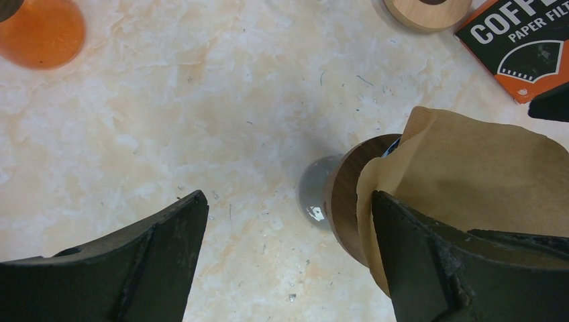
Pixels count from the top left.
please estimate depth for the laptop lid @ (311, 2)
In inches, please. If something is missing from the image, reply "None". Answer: None
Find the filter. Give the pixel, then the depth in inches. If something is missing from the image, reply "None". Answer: (470, 168), 5.1 inches
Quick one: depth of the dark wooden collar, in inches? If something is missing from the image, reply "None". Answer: ~7.8 inches
